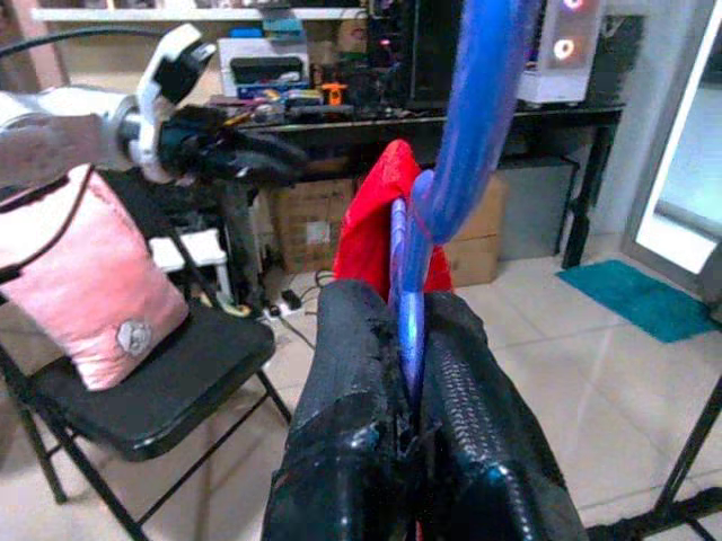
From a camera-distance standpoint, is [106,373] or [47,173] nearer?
[47,173]

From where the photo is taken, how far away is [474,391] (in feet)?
0.208

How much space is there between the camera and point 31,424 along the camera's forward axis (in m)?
0.930

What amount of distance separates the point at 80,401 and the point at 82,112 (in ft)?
2.165

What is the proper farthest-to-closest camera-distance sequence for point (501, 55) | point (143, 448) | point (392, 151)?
point (143, 448) → point (392, 151) → point (501, 55)

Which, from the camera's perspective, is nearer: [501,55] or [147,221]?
[501,55]

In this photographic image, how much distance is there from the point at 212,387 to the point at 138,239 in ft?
1.090

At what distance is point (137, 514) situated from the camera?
39.79 inches

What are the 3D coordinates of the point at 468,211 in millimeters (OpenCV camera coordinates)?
(14, -7, 60)

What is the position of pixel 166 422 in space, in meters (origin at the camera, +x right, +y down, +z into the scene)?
(-0.341, 0.271, 0.785)

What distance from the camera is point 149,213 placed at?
98.9 cm

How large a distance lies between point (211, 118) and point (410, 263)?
36.5 cm

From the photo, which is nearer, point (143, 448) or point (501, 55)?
point (501, 55)

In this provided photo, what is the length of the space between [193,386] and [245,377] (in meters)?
0.099

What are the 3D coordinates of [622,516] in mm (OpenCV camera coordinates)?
(540, 522, 947)

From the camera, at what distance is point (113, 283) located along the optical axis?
0.843 metres

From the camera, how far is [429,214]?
62 mm

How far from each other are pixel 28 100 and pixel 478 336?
41.7 centimetres

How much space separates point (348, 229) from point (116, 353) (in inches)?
33.80

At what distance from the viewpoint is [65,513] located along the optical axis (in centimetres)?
105.0

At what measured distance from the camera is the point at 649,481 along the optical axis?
39.99 inches

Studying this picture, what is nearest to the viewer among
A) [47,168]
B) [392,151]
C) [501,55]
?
[501,55]

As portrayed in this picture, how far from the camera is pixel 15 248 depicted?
77.0cm
